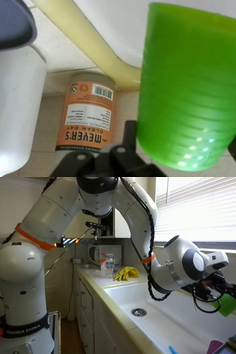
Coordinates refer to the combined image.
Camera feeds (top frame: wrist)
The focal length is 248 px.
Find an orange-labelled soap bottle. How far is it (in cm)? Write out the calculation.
Location: (87, 116)
Opposite edges: (63, 109), (112, 118)
Span in pixels = √((112 − 63)² + (118 − 109)²) = 50 px
Actual span ≈ 6.3 cm
Depth = focal length × actual span ÷ span in pixels = 248 × 6.3 ÷ 50 = 31.2 cm
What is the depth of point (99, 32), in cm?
28.0
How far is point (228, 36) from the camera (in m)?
0.089
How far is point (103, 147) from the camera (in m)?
0.172
